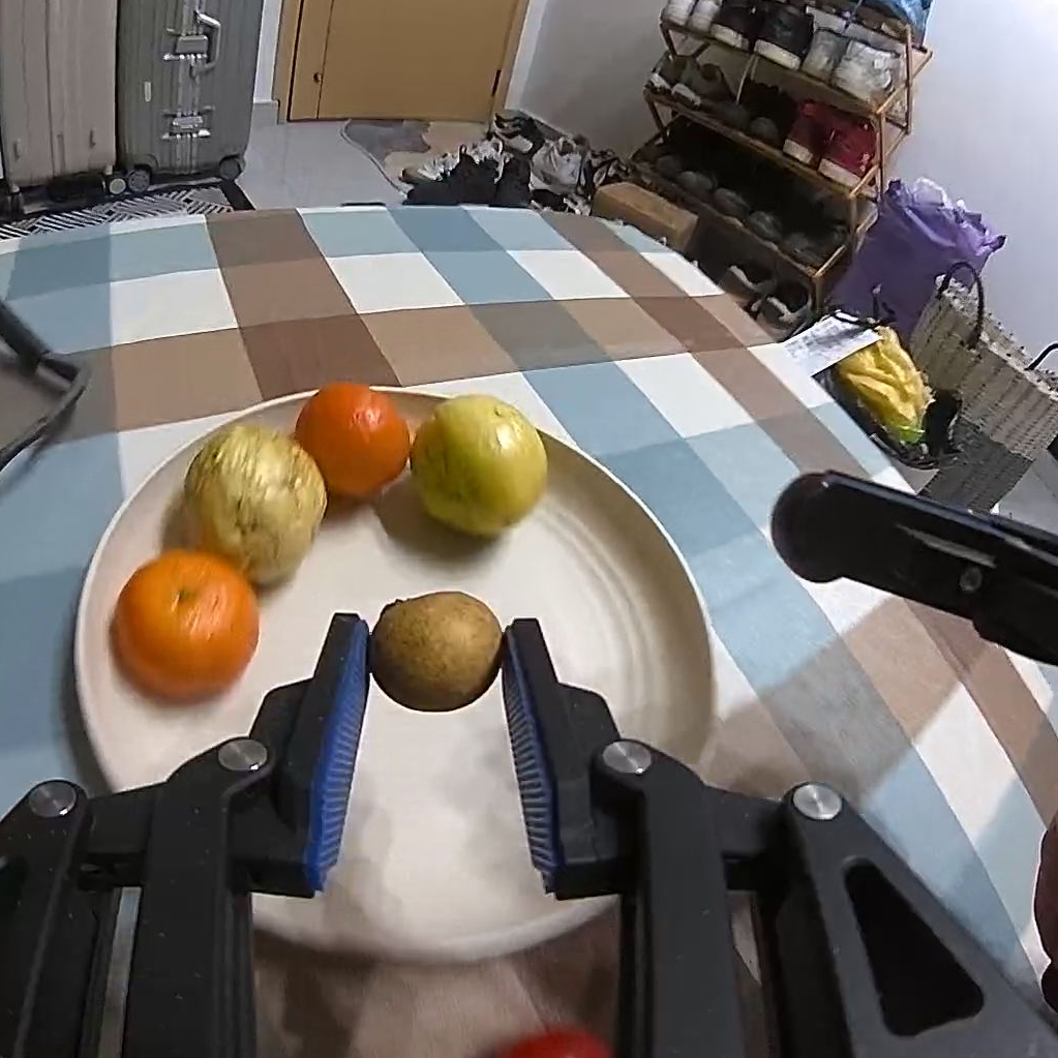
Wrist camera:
Grasp planning: width of the smooth yellow-green fruit at (x=478, y=453) in millimetres? A rough figure will do.
about 48 millimetres
Would a 53 millimetres slot accommodate the small brown kiwi at (x=431, y=644) widthwise? (Y/N)
Y
